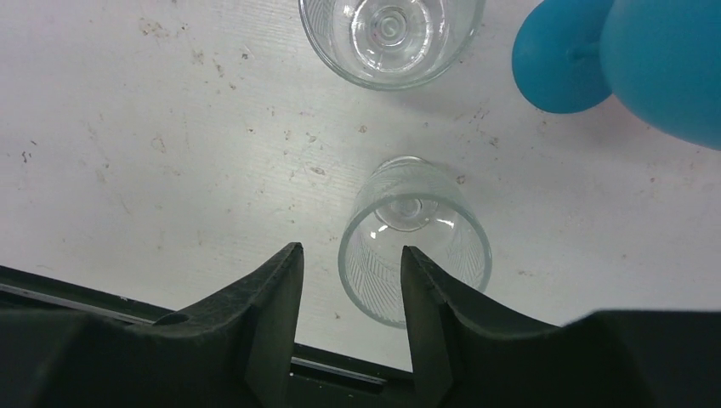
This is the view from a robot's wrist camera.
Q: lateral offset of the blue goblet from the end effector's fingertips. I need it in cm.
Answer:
9.4 centimetres right
